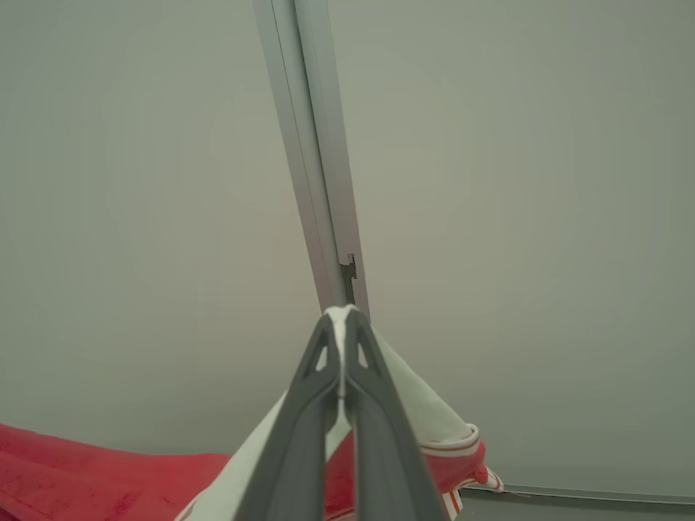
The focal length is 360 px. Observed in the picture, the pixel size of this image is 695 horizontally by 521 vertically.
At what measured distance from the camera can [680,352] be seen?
420mm

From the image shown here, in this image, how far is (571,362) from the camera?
0.46 m

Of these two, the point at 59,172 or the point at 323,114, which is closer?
the point at 323,114

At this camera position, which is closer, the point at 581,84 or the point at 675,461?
the point at 581,84

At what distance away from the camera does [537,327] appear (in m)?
0.45

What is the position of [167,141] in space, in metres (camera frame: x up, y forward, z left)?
(0.157, 0.471, 0.240)

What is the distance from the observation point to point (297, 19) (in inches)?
15.15

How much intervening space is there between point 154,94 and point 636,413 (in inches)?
29.51

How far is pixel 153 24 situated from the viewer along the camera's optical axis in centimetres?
40.7

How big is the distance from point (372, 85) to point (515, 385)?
42.6 cm

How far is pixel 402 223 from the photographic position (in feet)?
1.46

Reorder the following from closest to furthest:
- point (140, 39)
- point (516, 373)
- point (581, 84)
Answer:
point (581, 84), point (140, 39), point (516, 373)

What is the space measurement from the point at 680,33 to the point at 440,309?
0.35 m

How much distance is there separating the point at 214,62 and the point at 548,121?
1.200ft

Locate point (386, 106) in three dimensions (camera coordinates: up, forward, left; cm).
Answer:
(16.6, 40.0, -4.1)

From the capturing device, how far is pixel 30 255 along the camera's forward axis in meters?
0.59

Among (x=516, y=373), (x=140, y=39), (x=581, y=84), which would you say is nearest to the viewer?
(x=581, y=84)

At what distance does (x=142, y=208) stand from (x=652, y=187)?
63.3cm

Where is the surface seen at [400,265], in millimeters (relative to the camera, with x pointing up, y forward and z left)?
(-7, 465, -66)

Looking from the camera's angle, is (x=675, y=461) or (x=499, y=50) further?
(x=675, y=461)

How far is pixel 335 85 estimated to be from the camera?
0.41 metres

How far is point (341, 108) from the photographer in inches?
16.58

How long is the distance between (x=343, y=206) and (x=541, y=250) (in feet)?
0.79
